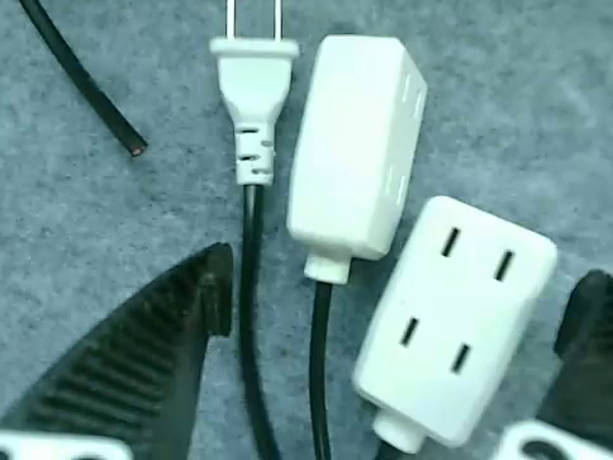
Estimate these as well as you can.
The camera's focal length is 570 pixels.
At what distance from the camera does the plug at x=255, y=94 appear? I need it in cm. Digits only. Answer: 15.2
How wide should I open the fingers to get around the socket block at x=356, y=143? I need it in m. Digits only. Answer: 0.028
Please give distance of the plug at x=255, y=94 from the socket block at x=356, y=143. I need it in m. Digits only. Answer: 0.036
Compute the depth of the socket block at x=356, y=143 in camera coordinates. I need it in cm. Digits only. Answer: 12.9
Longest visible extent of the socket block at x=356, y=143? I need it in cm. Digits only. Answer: 5.8
